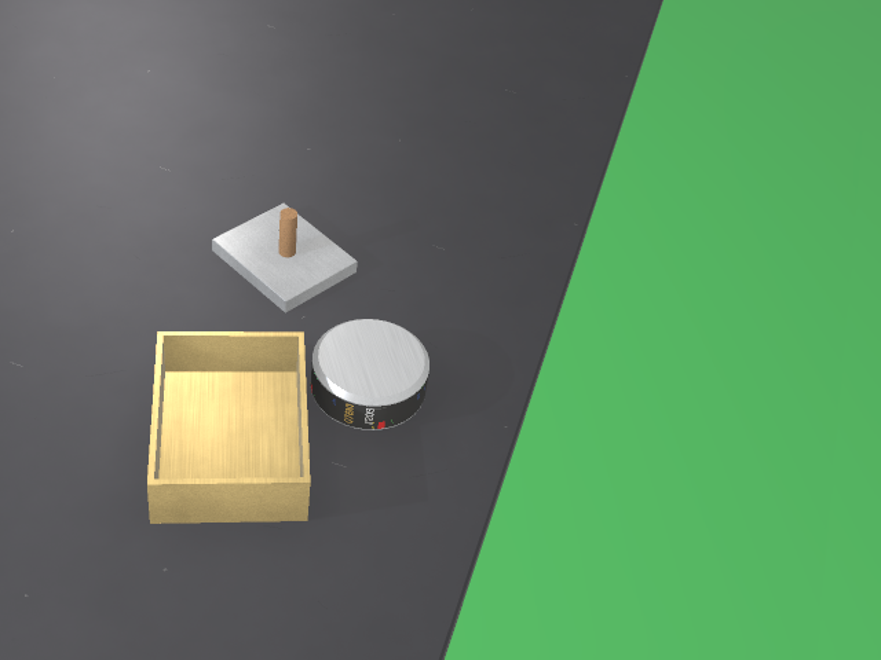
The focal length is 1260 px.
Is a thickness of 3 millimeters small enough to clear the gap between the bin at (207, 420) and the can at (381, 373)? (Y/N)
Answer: Y
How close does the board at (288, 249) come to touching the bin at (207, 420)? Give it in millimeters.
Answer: 61 millimeters
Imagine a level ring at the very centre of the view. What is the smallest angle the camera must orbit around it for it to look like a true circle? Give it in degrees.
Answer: 45 deg
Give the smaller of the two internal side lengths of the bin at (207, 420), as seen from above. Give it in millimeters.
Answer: 95 millimeters
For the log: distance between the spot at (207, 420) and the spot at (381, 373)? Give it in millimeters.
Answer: 127 millimeters
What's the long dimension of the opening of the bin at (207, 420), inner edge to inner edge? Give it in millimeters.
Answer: 127 millimeters
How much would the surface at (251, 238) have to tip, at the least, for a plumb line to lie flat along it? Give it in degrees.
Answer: 90 deg
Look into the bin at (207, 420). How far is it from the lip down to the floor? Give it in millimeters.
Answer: 38 millimeters
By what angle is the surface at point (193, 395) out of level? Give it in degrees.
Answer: 0 deg
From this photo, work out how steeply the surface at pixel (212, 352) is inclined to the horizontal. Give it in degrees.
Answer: 90 deg
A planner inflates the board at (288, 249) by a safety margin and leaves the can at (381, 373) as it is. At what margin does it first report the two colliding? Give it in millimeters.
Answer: 56 millimeters
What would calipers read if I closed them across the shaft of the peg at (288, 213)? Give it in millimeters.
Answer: 14 millimeters
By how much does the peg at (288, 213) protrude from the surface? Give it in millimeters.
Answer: 40 millimeters
